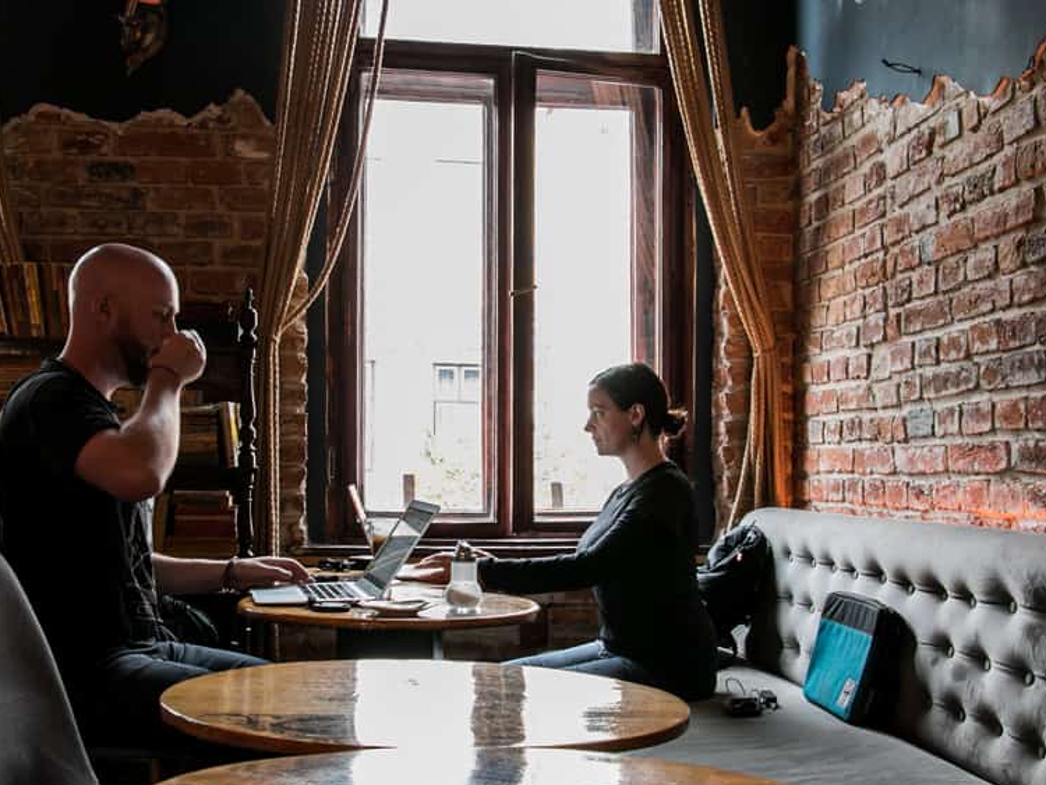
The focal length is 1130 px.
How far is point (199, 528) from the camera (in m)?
3.613
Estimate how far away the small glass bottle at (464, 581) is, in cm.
271.8
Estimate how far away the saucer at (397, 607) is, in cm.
259.6
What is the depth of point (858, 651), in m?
2.666
